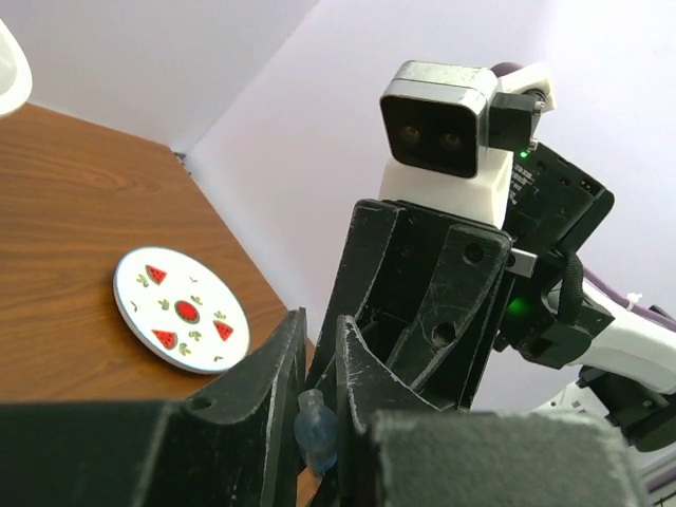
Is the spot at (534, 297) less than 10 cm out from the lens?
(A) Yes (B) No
B
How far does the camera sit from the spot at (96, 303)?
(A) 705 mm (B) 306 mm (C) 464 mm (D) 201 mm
C
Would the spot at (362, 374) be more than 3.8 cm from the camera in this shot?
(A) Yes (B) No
A
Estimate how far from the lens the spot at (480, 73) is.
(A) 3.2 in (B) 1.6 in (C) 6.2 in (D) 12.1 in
C
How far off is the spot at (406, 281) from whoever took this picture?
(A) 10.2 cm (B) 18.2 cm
B
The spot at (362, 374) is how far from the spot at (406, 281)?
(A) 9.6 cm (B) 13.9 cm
A
